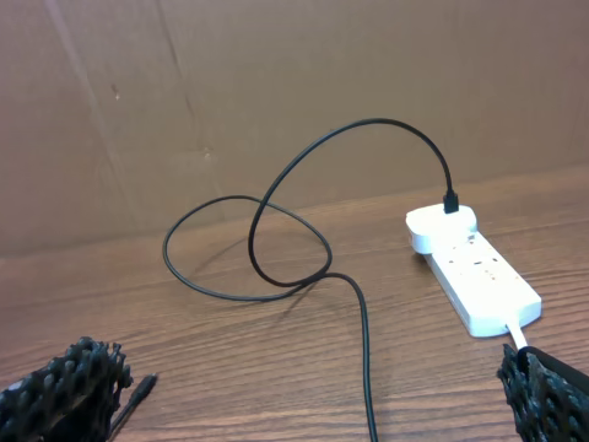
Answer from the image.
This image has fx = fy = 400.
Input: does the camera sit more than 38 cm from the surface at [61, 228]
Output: yes
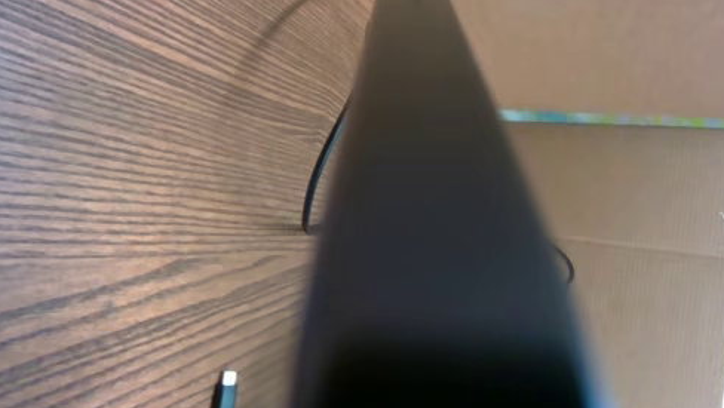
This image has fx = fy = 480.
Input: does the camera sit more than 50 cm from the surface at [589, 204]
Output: yes
